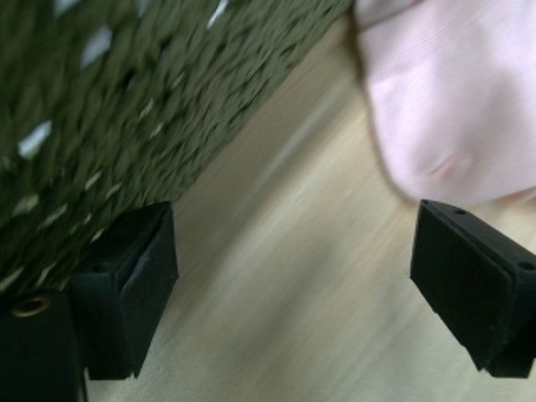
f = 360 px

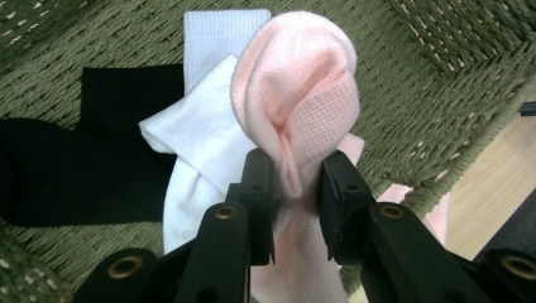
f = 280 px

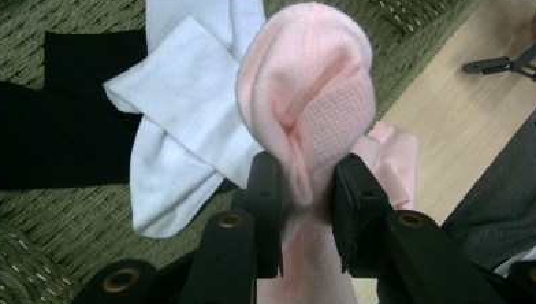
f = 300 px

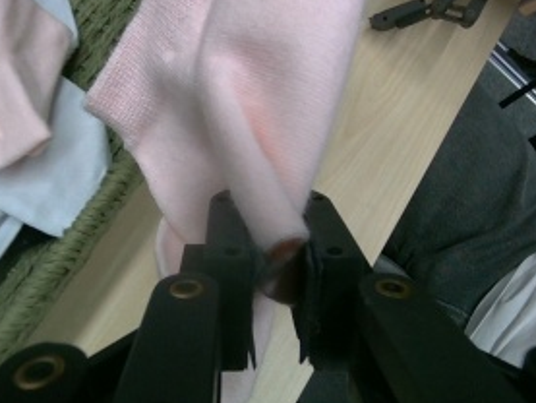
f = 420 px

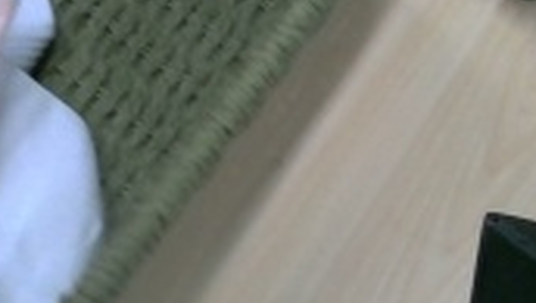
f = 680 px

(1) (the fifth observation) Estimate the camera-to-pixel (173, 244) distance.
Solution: Its depth is about 25.5 cm.
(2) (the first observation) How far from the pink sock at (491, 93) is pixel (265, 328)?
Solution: 12.4 cm
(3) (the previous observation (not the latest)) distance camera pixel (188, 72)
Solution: Close to 9.6 cm.
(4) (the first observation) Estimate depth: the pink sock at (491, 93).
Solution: 14.3 cm or so.
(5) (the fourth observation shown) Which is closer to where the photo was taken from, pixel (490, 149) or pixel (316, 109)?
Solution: Pixel (316, 109), I think.
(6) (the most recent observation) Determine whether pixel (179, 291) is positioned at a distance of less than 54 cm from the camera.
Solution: yes
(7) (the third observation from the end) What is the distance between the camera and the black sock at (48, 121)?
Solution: It's roughly 21.7 cm from the lens.
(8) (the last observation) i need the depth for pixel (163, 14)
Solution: Somewhere near 28.2 cm.
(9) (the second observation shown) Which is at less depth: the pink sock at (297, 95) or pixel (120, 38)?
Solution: It's the pink sock at (297, 95).
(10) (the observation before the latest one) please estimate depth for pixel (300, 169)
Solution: Roughly 9.6 cm.
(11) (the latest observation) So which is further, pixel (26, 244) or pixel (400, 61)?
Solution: The farther one is pixel (400, 61).
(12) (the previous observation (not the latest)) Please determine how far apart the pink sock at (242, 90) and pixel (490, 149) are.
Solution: Around 42.3 cm.
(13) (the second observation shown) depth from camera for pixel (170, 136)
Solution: Estimated at 19.6 cm.
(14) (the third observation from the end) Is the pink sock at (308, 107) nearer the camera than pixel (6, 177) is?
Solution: yes
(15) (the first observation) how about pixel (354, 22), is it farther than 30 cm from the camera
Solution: no
